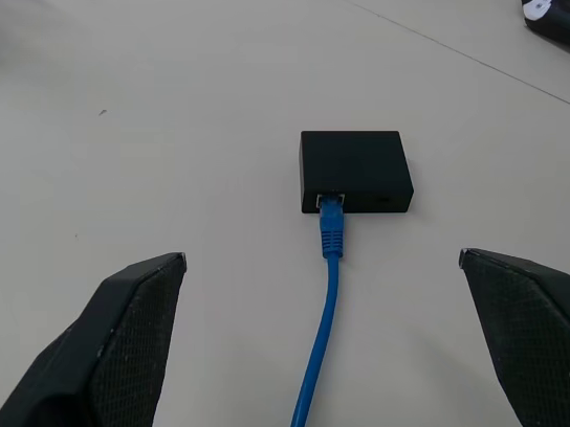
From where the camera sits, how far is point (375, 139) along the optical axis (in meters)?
0.223

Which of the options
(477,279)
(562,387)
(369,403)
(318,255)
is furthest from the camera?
(318,255)

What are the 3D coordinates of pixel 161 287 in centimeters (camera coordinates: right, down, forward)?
(-2.5, 1.5, 8.4)

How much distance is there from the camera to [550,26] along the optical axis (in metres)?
0.326

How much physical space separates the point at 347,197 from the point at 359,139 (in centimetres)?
3.7

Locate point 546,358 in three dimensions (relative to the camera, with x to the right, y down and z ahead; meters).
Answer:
(0.044, 0.025, 0.069)

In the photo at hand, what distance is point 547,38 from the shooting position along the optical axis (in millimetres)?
341

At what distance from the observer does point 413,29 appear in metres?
0.347

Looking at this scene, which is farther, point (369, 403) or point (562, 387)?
point (369, 403)

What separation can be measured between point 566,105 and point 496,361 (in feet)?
0.902

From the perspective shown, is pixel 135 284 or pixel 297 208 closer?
pixel 135 284

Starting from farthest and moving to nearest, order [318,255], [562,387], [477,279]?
[318,255] > [477,279] > [562,387]

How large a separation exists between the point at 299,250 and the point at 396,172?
0.063 metres

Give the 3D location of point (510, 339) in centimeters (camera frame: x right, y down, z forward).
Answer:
(4.4, 2.5, 8.0)

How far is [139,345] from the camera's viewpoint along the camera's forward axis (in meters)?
0.071

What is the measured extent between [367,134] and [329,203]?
50 millimetres

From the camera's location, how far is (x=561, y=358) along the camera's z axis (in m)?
0.066

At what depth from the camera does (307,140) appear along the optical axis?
22.2 cm

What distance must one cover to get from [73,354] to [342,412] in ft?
0.372

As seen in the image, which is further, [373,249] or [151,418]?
[373,249]

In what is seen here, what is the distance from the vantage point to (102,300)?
71 mm

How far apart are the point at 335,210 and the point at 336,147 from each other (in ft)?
0.127

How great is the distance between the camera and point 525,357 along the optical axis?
0.075 metres
